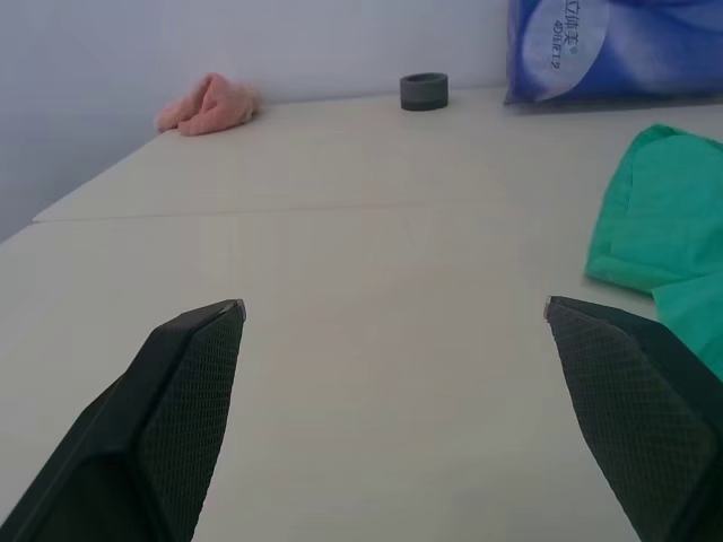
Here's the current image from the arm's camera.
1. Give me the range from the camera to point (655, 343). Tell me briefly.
The range from the camera to point (655, 343) is 2.8 inches.
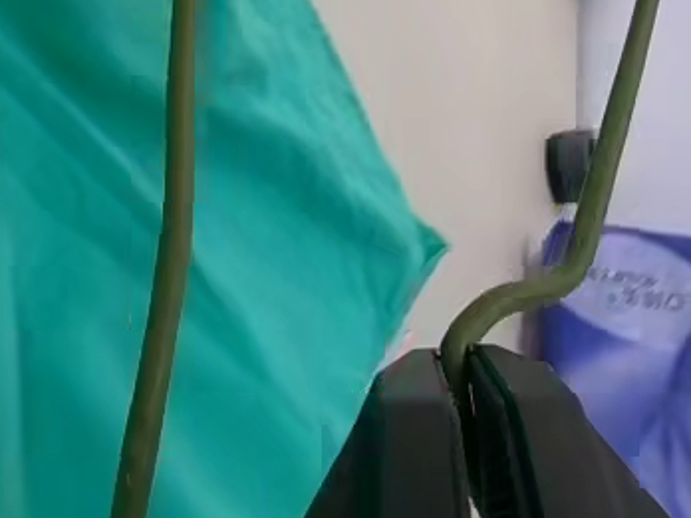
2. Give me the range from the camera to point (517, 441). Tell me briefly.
The range from the camera to point (517, 441) is 2.9 inches.
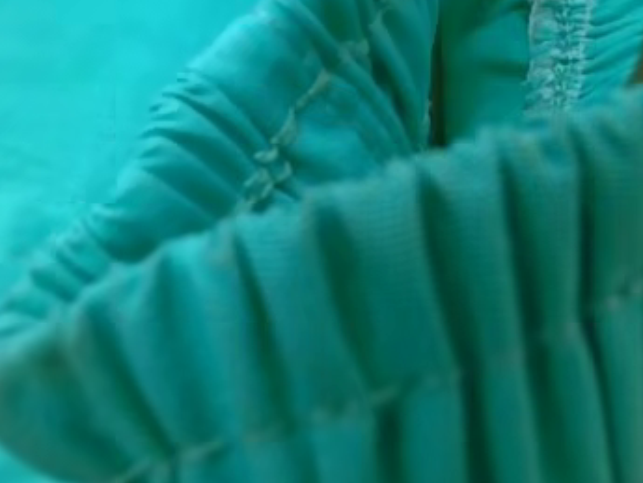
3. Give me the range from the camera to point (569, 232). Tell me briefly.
The range from the camera to point (569, 232) is 1.7 inches.
